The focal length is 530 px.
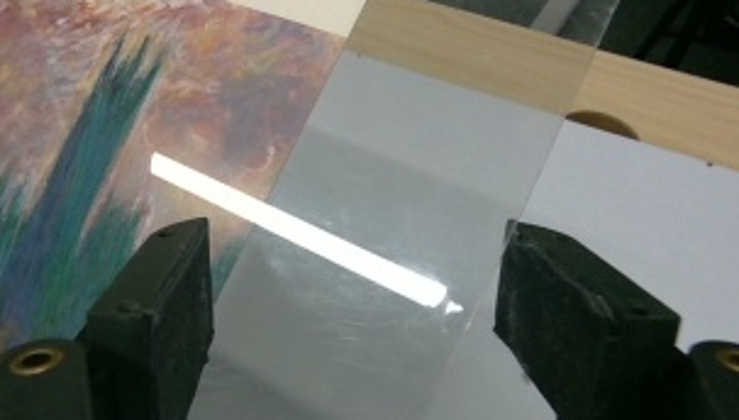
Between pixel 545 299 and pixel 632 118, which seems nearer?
pixel 545 299

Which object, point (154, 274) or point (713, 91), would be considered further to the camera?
point (713, 91)

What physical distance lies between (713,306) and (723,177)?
0.244 ft

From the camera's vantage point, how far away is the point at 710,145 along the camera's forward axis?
0.325m

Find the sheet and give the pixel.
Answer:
[381, 299]

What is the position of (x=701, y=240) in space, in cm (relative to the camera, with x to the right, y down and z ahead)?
(15.1, 1.4, 26.0)

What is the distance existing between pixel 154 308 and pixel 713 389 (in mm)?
68

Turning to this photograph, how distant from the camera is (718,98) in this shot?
347 mm

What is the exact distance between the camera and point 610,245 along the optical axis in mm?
259

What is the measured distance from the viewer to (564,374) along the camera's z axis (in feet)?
0.272

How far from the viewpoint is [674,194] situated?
0.275 meters

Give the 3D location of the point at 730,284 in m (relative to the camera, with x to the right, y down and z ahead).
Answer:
(0.156, 0.033, 0.247)

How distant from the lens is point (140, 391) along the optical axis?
0.219 feet

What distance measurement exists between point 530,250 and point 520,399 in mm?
145

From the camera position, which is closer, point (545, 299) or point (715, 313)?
point (545, 299)

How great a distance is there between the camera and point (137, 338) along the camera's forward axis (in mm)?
65

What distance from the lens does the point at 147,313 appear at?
0.066 metres

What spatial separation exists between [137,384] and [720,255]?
0.875 ft
